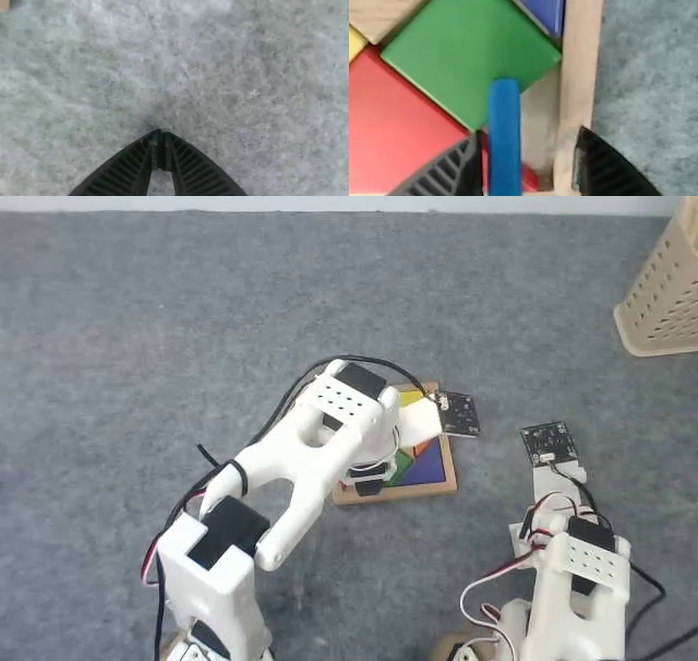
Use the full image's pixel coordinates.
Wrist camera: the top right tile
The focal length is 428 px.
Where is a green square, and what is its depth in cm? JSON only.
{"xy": [467, 44], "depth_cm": 11.5}
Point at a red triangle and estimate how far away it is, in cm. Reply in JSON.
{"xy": [357, 130], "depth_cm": 12.5}
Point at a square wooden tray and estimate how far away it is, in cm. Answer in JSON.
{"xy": [592, 10], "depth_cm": 11.4}
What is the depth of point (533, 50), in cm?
11.7
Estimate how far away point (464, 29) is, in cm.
11.3
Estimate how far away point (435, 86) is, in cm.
11.9
